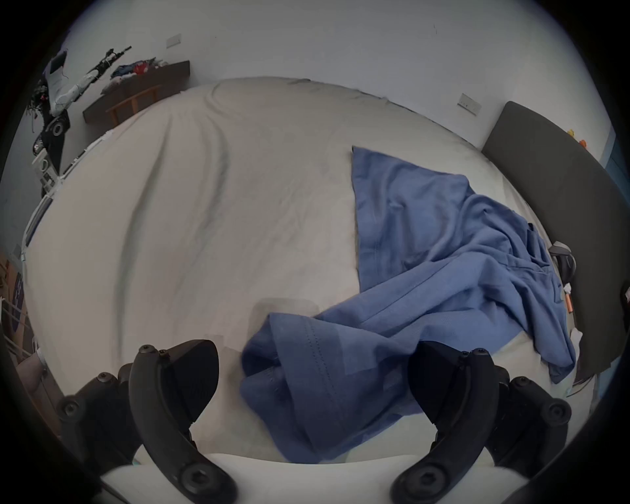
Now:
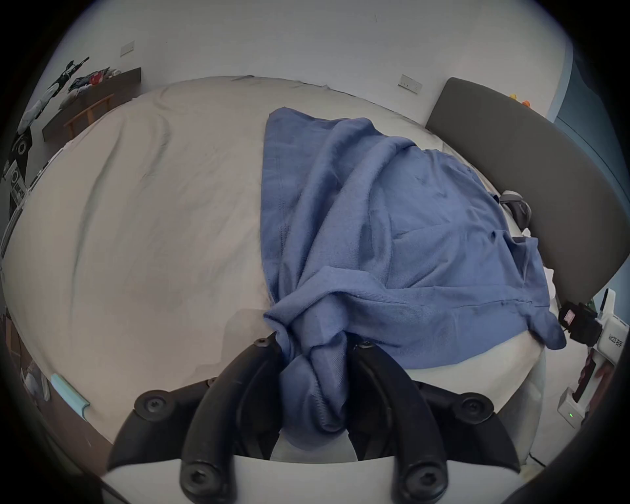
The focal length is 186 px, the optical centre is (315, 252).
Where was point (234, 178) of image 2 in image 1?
[330, 261]
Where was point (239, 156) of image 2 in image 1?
[329, 217]
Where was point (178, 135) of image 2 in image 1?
[240, 160]
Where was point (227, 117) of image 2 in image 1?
[298, 139]
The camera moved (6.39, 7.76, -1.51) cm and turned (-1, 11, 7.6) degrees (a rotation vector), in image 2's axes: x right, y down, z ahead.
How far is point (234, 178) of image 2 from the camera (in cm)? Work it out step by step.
Same point in image 1: (330, 261)
Lens distortion: too large to triangulate
Depth by eye ≈ 16.5 cm
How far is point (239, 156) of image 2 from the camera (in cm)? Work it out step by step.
Same point in image 1: (329, 217)
Lens distortion: too large to triangulate
Depth by eye ≈ 19.0 cm
